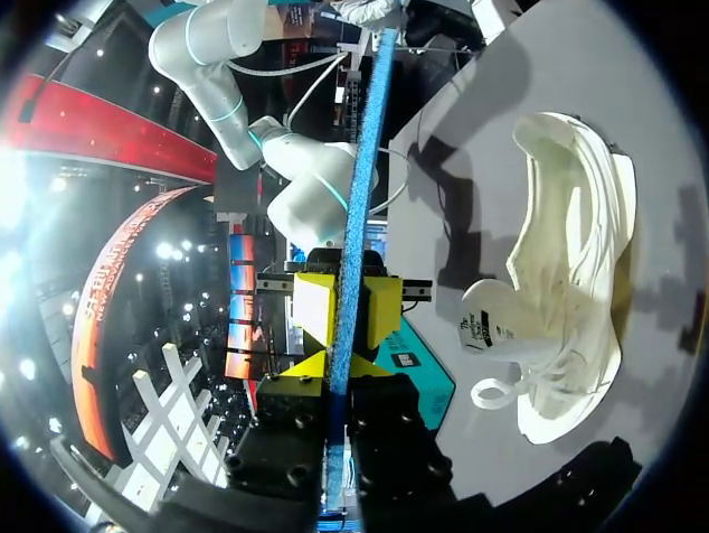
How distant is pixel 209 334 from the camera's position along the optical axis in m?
5.372

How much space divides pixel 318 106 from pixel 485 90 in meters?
2.332

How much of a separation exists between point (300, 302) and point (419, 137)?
63.1cm

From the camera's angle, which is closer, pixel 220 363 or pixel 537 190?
pixel 537 190

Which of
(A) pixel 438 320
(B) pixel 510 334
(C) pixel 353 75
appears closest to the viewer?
(B) pixel 510 334

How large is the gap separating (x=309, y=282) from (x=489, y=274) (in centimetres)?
31.7

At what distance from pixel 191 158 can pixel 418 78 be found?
14.147 feet

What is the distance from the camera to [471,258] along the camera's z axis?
37.4 cm

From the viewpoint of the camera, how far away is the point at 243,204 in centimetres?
210.4

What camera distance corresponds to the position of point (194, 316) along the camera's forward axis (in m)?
4.883

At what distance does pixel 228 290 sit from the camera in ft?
18.759

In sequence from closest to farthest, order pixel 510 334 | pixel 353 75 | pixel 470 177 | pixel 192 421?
pixel 510 334 → pixel 470 177 → pixel 353 75 → pixel 192 421

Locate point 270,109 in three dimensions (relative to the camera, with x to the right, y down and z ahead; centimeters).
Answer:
(-91.9, -174.2, 207.6)

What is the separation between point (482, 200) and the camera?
0.334 meters

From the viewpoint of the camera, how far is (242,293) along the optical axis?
223.60 inches

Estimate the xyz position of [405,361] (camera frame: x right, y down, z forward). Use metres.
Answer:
(0.109, 0.200, 0.466)

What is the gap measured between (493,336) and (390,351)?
40.3 centimetres

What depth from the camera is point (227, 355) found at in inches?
217.95

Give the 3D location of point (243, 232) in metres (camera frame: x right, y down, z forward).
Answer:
(-2.899, -0.895, 5.663)

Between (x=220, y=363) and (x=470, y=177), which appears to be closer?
(x=470, y=177)

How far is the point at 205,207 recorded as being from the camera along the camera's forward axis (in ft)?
16.058

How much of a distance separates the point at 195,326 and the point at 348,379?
647.5 cm

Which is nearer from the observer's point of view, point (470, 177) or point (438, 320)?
point (470, 177)
